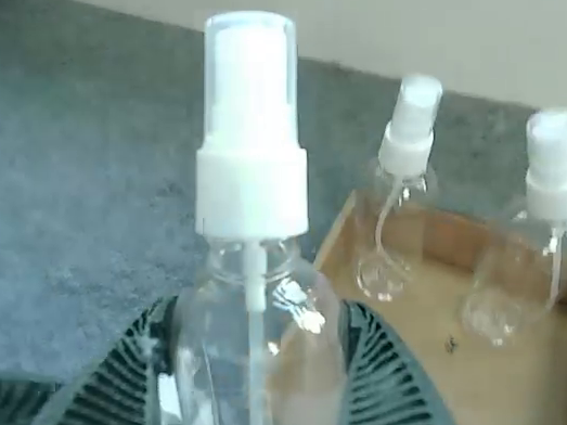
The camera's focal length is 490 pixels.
In this image, is point <347, 21> over 300 millimetres away from the camera? -> yes
In this image, is point <248, 93> over 36 millimetres away from the camera? -> yes
In this image, is point <124, 292> over 500 millimetres away from the camera? -> no
In this image, is point <494, 268> over 340 millimetres away from the camera? -> no
In this image, is point <404, 165> over 500 millimetres away from the camera? -> no
